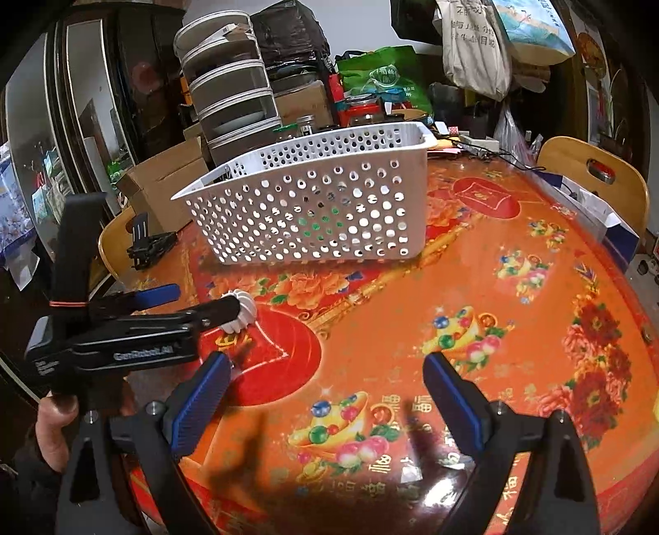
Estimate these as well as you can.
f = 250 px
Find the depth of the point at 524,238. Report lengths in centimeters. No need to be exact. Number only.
24
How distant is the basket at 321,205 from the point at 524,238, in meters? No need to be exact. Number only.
0.26
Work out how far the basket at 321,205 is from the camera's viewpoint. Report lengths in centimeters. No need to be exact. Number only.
22
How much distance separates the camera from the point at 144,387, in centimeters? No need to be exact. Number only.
21
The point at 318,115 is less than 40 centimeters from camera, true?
nope
